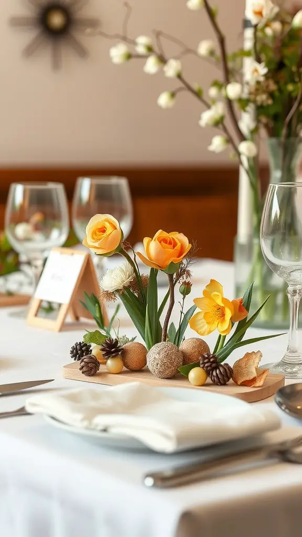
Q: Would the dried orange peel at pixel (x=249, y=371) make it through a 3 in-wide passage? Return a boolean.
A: True
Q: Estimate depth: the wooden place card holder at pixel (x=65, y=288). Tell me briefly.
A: About 59.8 in.
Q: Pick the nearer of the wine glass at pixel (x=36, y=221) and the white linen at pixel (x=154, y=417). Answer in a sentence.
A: The nearer one is the white linen.
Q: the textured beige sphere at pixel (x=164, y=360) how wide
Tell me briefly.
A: 1.5 in
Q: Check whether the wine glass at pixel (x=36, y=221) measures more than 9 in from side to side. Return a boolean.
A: False
